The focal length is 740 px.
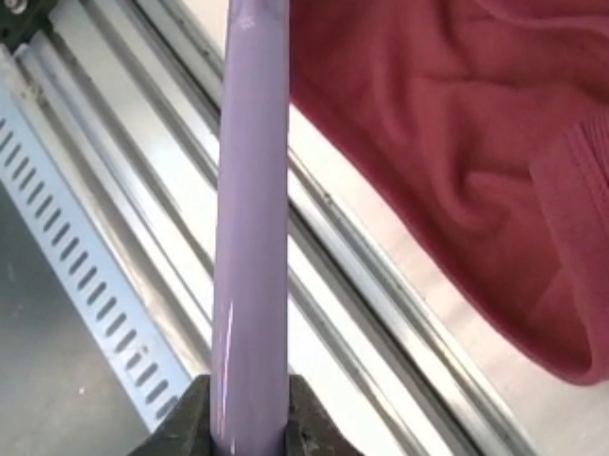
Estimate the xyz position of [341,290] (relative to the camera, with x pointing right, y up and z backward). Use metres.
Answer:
(0.016, -0.029, -0.335)

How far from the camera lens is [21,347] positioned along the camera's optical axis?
16.76 inches

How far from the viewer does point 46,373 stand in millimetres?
415

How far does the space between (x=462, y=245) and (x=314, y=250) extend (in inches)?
2.76

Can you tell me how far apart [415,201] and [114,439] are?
20.7 cm

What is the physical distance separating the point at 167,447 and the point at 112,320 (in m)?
0.31

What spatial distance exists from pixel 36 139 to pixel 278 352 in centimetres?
36.2

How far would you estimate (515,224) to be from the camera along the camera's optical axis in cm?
29.3

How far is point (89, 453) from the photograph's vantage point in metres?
0.40

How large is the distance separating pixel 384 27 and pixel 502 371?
0.493ft

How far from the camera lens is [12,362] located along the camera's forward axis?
1.409 ft

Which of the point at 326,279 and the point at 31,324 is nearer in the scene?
the point at 326,279

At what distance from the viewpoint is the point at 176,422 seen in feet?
0.37

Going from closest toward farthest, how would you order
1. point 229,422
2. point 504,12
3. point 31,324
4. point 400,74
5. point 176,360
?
point 229,422, point 504,12, point 400,74, point 176,360, point 31,324

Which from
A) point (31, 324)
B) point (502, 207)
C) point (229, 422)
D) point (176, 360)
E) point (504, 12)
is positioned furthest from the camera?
point (31, 324)

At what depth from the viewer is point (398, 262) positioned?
0.32 metres

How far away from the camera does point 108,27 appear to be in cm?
41.8

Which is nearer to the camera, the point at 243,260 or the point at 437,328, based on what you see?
the point at 243,260

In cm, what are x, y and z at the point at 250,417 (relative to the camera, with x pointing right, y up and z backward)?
(-0.8, -2.8, -10.7)

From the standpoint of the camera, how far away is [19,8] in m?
0.44

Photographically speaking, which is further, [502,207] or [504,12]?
[502,207]

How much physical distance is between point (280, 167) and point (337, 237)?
0.705 ft

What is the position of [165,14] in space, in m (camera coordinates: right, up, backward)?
(-0.074, 0.112, -0.397)
